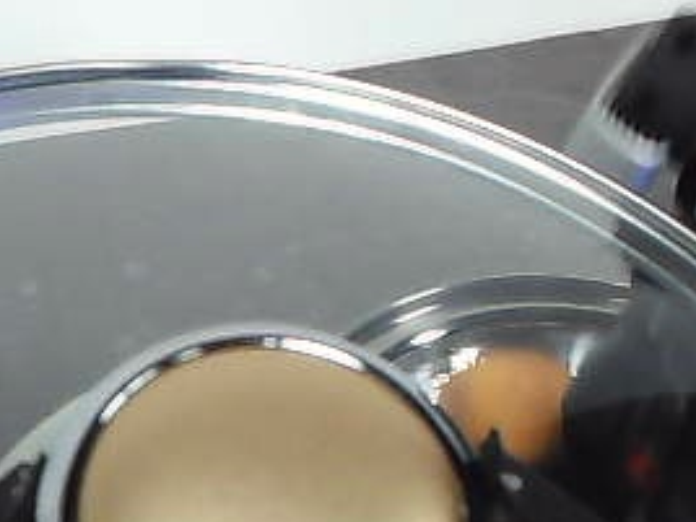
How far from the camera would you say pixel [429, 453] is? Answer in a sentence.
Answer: The camera sees pixel [429, 453] at a depth of 116 mm.
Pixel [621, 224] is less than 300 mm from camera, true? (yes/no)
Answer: Yes
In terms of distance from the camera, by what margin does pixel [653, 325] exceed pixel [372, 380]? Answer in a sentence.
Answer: The offset in depth of pixel [653, 325] relative to pixel [372, 380] is 99 mm.
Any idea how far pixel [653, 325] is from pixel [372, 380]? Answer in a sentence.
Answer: A straight line from pixel [653, 325] to pixel [372, 380] would be 112 mm long.
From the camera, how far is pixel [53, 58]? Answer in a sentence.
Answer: In this image, the depth of pixel [53, 58] is roughly 826 mm.
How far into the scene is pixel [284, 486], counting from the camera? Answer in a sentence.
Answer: From where the picture was taken, pixel [284, 486] is about 111 mm away.
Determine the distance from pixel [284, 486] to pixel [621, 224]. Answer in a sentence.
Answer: The distance from pixel [284, 486] to pixel [621, 224] is 125 mm.
